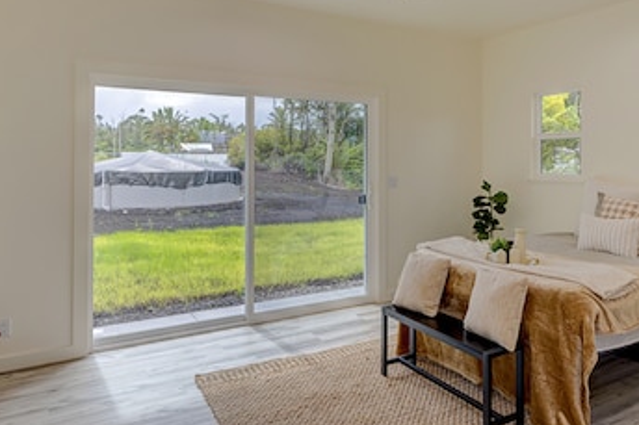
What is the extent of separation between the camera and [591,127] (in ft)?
14.3

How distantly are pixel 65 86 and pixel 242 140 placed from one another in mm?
1323

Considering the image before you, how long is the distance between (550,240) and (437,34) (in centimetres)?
246

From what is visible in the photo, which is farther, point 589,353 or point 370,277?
point 370,277

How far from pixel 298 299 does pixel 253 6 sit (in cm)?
258

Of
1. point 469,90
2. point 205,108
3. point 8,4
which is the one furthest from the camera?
point 469,90

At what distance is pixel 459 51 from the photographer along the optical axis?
5.38m

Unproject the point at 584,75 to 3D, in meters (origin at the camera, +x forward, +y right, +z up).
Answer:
(4.38, 2.40, 1.24)

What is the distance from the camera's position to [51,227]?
3.89 m

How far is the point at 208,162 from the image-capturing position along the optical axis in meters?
4.45

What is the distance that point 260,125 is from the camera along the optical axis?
4585 mm

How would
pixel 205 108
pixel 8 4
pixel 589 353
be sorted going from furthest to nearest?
pixel 205 108 → pixel 8 4 → pixel 589 353

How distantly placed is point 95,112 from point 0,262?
46.3 inches

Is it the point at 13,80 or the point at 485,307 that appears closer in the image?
the point at 485,307

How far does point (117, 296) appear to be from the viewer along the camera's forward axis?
168 inches

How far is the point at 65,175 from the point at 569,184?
4140 mm

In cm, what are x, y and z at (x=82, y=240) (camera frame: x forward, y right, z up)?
(397, -163, -18)

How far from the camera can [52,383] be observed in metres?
3.61

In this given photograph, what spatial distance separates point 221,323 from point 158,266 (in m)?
0.70

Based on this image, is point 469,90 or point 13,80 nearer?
point 13,80

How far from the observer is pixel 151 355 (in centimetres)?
403

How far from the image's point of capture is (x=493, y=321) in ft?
8.65

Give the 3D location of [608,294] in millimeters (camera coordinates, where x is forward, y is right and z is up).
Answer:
(2510, 1469, -412)
